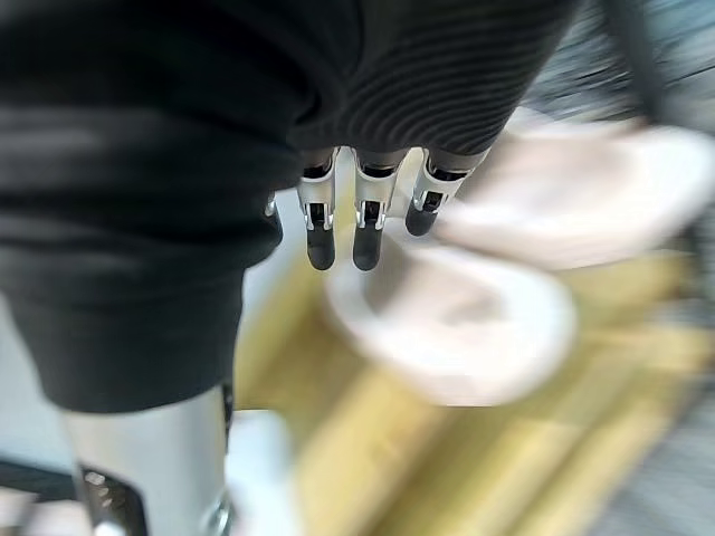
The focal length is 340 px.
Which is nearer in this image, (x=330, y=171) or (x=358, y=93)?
(x=358, y=93)

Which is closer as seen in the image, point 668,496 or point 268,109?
point 268,109

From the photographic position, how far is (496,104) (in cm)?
6.4

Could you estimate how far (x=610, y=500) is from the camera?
44.3 centimetres

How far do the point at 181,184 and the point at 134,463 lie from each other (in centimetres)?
4.3

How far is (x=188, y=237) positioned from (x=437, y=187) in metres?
0.105

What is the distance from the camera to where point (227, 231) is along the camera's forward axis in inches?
2.00

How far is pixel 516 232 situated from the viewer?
23.7cm

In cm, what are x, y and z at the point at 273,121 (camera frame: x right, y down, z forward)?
(-1.1, -2.2, 4.8)

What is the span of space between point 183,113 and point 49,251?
22 mm

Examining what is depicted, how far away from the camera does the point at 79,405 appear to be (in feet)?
0.156

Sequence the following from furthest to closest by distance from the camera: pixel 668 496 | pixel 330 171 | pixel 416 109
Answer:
pixel 668 496 → pixel 330 171 → pixel 416 109

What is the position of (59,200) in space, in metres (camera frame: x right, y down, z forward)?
(-0.033, -0.009, 0.038)

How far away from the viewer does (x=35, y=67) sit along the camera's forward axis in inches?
1.29

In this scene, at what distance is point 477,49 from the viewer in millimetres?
49

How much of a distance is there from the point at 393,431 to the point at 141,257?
253mm

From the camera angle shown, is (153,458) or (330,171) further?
(330,171)

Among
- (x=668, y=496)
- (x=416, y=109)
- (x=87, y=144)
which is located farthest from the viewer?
(x=668, y=496)

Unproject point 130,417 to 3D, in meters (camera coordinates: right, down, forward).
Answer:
(-0.032, 0.020, 0.049)

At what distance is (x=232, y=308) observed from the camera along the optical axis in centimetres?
5.8

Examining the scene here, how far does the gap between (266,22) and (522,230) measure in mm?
235

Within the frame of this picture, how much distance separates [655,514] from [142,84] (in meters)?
0.629

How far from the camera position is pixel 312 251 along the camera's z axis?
6.41 inches
